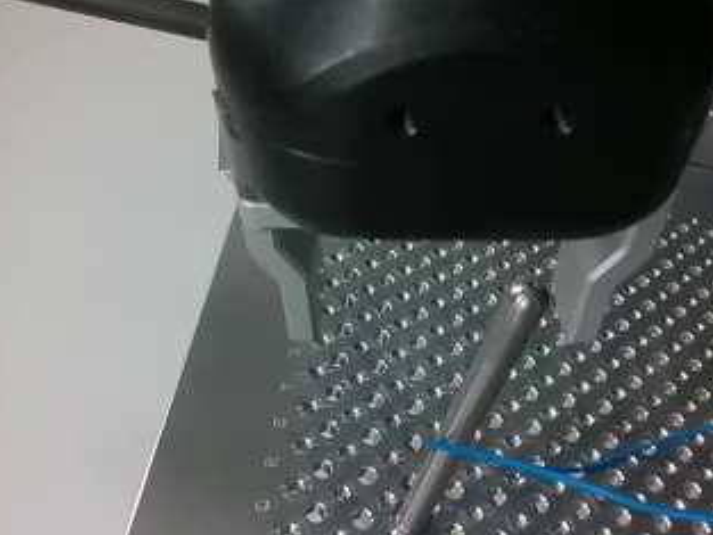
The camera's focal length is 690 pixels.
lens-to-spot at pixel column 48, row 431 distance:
30 centimetres
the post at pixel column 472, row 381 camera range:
21 centimetres
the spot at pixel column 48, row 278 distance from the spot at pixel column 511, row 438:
25 centimetres
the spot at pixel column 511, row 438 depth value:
34 centimetres
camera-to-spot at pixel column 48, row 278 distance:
36 centimetres
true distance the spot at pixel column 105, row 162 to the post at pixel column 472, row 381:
31 centimetres
